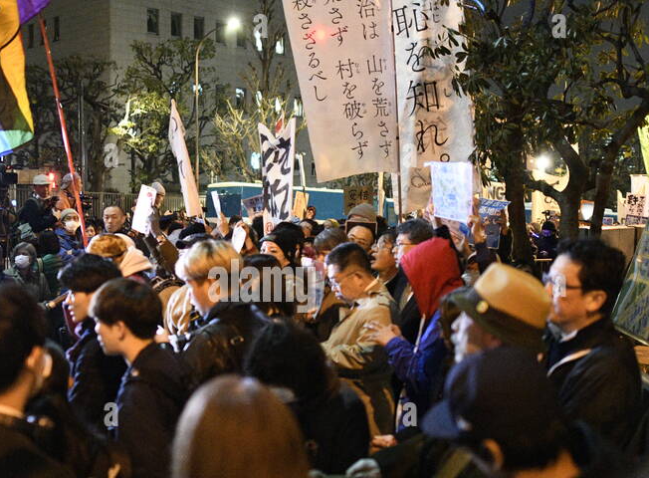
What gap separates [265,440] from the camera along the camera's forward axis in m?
2.11

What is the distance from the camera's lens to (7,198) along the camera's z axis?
13754mm

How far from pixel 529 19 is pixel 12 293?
10.2m

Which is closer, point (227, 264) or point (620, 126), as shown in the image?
point (227, 264)

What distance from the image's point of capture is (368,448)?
12.4 ft

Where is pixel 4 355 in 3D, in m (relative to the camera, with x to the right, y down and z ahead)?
(-0.97, 0.35, 2.65)

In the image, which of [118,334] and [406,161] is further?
[406,161]

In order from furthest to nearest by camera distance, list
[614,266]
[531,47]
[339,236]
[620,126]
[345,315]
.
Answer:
1. [620,126]
2. [531,47]
3. [339,236]
4. [345,315]
5. [614,266]

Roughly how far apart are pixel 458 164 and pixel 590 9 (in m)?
3.88

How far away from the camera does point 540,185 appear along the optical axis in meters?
12.5

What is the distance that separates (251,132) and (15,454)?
147 ft

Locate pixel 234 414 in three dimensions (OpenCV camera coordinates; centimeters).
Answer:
(-22, 42, 213)

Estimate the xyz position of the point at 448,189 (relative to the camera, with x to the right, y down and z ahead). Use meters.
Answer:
(1.25, -0.49, 9.41)

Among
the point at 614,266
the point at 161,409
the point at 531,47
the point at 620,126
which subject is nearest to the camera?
the point at 161,409

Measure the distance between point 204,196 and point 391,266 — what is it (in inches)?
1807

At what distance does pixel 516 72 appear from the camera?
30.6 feet

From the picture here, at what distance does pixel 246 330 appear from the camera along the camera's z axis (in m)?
4.41

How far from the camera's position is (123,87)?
4793 centimetres

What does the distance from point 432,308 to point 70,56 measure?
5163 centimetres

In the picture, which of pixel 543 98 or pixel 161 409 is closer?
pixel 161 409

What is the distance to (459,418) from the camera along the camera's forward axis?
244 cm

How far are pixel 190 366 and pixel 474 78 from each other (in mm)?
6031

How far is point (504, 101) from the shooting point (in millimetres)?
10967
